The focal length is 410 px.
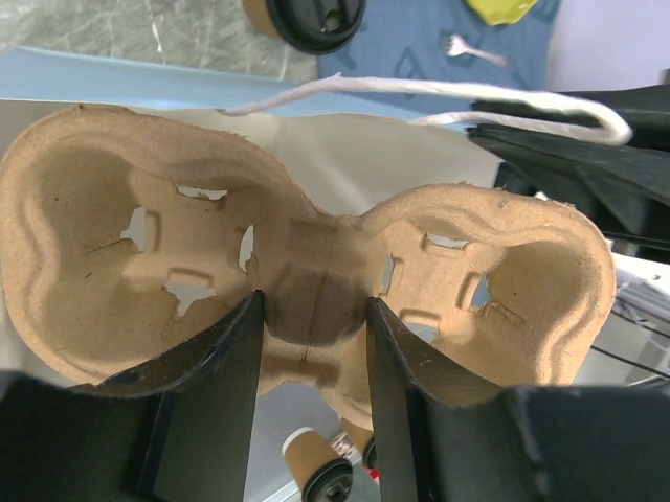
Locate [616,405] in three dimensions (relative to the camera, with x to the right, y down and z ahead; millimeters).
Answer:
(22, 12, 32)

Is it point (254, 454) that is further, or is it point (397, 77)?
point (254, 454)

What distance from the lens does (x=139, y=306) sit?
0.172 meters

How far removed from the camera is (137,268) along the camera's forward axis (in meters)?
0.172

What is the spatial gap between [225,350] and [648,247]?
0.171 metres

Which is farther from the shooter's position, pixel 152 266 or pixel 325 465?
pixel 325 465

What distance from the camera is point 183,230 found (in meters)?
0.169

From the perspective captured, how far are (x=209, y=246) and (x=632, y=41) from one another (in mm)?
725

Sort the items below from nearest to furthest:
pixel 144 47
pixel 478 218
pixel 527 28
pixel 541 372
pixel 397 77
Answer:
1. pixel 478 218
2. pixel 541 372
3. pixel 144 47
4. pixel 397 77
5. pixel 527 28

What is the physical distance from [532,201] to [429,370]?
8.3 cm

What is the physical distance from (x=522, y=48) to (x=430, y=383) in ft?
2.203

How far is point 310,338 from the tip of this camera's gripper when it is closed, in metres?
0.015

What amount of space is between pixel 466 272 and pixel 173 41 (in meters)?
0.322

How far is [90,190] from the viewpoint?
0.147 m

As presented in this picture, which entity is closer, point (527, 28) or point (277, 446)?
point (527, 28)

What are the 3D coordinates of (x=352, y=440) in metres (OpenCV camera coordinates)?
(0.032, 0.321, 0.700)

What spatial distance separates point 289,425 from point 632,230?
59.4 centimetres

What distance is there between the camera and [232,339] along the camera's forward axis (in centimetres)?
9.8

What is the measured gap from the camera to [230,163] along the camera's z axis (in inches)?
5.12

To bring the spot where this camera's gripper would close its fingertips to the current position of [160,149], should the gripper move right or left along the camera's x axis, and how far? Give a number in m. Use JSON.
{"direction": "left", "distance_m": 0.048}

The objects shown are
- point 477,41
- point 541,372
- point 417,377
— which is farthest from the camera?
point 477,41

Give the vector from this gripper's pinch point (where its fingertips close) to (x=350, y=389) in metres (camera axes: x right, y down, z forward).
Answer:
(0.012, 0.036, 0.013)

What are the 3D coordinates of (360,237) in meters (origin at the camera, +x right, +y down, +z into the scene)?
(0.009, -0.005, 0.139)

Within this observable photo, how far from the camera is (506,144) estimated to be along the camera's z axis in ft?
0.471

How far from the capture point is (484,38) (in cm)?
54.4

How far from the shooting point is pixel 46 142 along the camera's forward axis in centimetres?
12.3

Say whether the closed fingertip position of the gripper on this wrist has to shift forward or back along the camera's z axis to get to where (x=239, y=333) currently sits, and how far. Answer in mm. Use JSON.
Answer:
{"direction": "back", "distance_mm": 46}
